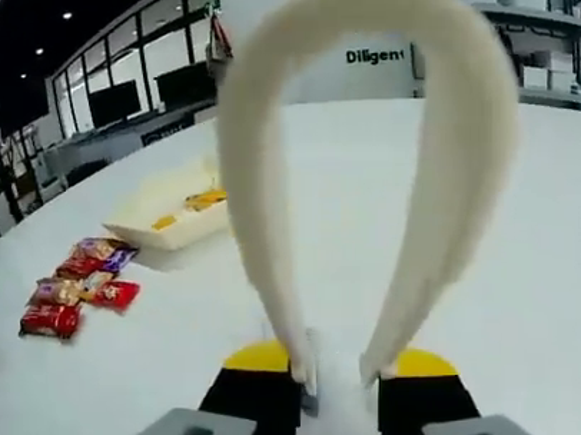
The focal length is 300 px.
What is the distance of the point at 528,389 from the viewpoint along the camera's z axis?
0.306 feet

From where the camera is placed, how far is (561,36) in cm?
135.9

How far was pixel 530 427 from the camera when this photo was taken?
7.7 centimetres

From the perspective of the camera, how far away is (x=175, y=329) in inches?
7.34

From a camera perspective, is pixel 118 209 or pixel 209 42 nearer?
pixel 118 209

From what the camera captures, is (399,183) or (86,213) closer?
(399,183)

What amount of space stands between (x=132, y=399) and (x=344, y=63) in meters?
2.716

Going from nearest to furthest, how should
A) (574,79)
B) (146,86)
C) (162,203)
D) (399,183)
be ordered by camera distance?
(399,183)
(162,203)
(574,79)
(146,86)

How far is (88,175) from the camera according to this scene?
7.236 feet

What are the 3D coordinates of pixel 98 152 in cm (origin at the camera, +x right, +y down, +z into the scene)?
(-174.0, -54.7, 225.8)

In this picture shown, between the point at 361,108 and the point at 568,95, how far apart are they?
1790 millimetres

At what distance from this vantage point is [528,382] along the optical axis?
0.097 meters

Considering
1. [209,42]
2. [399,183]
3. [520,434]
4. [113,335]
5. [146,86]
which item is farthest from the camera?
[146,86]

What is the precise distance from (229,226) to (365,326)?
17.5 cm

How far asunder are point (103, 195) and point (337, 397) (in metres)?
0.554

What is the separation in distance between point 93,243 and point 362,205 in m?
0.297

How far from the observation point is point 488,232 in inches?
8.27

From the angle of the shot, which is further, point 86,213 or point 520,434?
point 86,213

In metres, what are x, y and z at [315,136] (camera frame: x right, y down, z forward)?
(0.047, -0.156, 0.570)

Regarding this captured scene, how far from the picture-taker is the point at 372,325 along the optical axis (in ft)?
0.533

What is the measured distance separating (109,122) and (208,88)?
103.1 centimetres

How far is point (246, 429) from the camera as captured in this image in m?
0.055

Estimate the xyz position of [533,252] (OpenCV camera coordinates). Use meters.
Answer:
(0.181, 0.029, 0.174)
